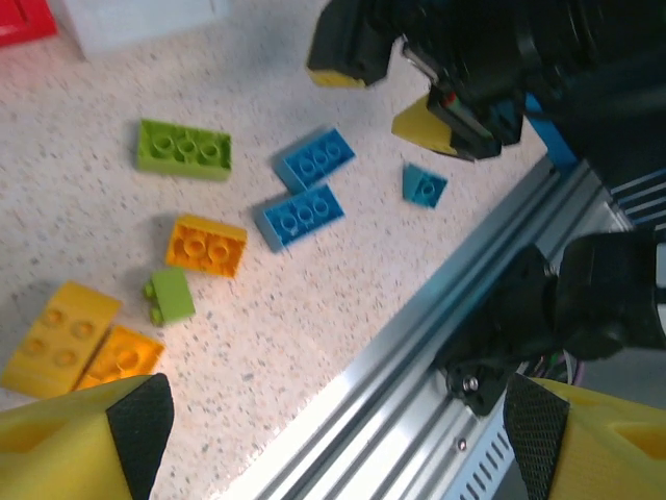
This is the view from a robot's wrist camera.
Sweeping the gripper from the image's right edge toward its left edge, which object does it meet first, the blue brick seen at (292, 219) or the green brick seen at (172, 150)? the blue brick
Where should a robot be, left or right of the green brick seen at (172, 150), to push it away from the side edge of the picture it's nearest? left
